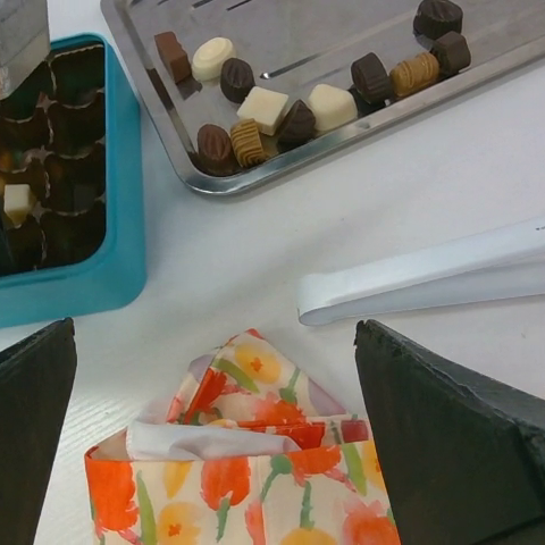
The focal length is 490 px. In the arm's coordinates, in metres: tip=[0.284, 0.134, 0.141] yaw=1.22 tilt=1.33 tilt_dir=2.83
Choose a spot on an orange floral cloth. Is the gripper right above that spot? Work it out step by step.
Orange floral cloth: pixel (251, 454)
Spot straight below the gripper: (252, 401)
Error right in the picture ≈ 0.001 m
Error up in the picture ≈ -0.028 m
Picture right, in the arm's axes = (cos(yaw), sin(yaw)) = (cos(1.22), sin(1.22)) = (0.344, 0.939)
Picture up, in the arm's axes = (-sin(yaw), cos(yaw)) = (-0.939, 0.344)
Move = error right × picture right + error up × picture up = 0.001 × (0.344, 0.939) + (-0.028) × (-0.939, 0.344) = (0.027, -0.009) m
Goal = tip + move = (0.284, 0.134) + (0.027, -0.009) = (0.311, 0.125) m
Distance to move = √(0.027² + (-0.009)²) = 0.028 m
Lined up (within 0.02 m)? 0.028 ≥ 0.02, so no
